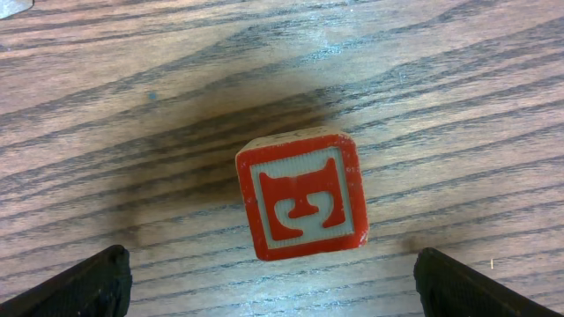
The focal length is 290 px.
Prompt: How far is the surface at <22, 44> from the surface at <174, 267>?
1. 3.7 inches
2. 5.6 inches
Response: 1

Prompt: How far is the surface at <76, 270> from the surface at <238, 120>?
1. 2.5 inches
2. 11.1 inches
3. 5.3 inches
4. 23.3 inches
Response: 1

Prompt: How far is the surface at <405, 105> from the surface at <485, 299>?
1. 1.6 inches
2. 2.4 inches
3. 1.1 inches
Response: 2

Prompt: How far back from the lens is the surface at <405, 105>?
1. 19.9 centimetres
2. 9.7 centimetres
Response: 2

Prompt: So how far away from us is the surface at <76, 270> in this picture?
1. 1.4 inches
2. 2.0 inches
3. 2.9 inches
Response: 3

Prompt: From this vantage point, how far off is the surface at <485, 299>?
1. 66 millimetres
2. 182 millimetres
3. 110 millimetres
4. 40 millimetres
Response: 1

